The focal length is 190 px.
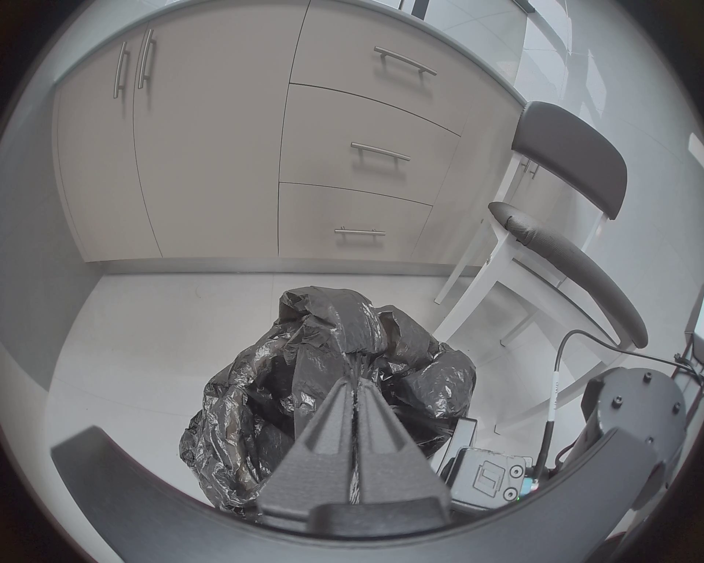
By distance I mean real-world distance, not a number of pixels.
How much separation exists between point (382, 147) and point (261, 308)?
1.804ft

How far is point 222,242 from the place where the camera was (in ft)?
1.523

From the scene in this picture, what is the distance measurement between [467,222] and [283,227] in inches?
25.01

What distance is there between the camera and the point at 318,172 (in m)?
0.411

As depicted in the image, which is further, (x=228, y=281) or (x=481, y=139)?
(x=228, y=281)

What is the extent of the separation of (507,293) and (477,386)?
0.759m

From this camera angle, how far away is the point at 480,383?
18.72 inches

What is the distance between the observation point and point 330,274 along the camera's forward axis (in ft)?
2.353

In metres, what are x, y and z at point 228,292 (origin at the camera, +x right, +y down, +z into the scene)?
(-0.392, 0.033, 0.541)

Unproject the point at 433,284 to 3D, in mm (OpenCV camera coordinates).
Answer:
(373, 12, 817)

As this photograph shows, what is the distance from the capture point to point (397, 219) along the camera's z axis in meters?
0.555

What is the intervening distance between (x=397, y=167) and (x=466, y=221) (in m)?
0.363

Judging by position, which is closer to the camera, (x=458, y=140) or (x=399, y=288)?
(x=458, y=140)

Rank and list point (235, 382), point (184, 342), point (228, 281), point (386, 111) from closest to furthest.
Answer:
point (235, 382) < point (386, 111) < point (184, 342) < point (228, 281)

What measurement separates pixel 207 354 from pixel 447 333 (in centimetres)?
55.2

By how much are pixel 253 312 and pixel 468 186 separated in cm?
77.9

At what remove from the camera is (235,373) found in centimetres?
16.1

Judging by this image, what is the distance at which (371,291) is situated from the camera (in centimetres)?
69.6

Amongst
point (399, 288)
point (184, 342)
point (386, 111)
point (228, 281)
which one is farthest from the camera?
point (399, 288)

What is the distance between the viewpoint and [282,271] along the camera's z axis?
0.666m

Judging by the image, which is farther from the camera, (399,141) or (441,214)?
(441,214)

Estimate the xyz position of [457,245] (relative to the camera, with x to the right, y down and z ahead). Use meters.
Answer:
(0.428, -0.147, 0.695)

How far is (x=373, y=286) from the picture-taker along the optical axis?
2.356ft
